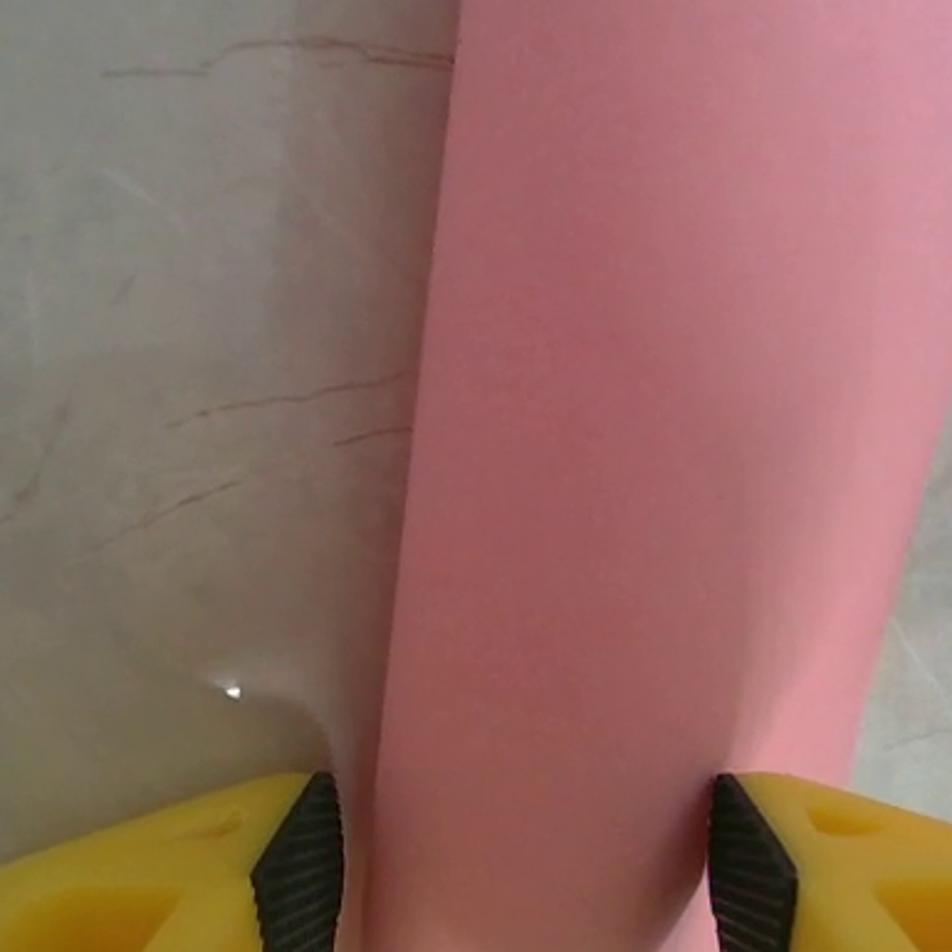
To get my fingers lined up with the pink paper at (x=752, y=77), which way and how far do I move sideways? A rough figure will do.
0.02 m to the right, approximately.
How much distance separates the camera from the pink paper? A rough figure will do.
0.09 m or so.
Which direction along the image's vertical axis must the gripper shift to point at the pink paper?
It's up.
